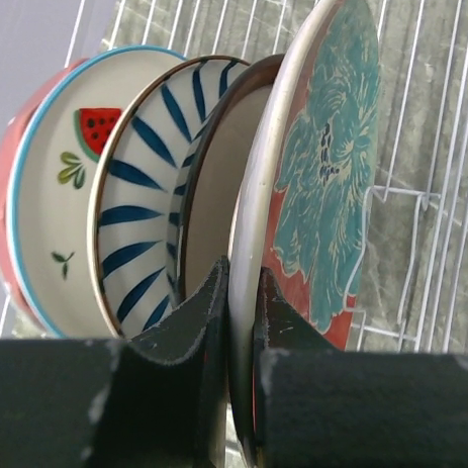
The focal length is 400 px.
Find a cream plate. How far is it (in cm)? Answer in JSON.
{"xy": [73, 123], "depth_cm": 21.1}
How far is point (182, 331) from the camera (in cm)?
8.6
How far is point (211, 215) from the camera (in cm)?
17.1
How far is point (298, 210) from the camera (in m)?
0.174
